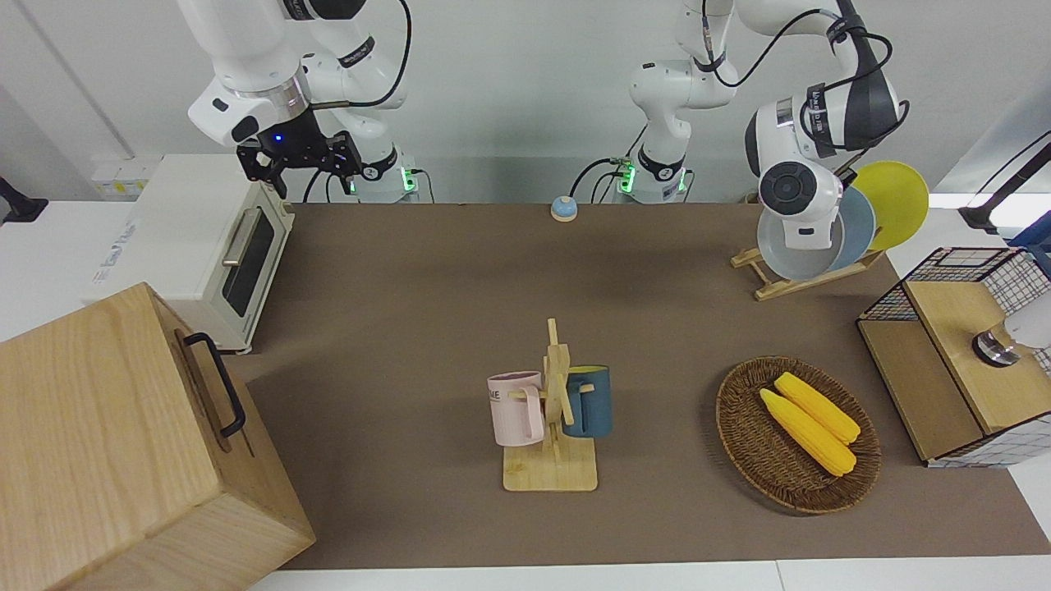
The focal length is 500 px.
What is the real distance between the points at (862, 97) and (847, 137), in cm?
5.0
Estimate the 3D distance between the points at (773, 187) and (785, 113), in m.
0.108
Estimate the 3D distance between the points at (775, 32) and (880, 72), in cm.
19.1
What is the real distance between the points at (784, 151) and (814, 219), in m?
0.159
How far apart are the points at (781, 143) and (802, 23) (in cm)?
20.2
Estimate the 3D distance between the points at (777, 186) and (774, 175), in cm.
1.6
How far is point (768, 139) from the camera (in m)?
0.705
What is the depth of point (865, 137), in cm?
65.5
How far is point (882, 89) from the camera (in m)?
0.633
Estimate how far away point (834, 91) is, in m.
0.662
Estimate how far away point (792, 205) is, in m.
0.680
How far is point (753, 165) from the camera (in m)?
0.744
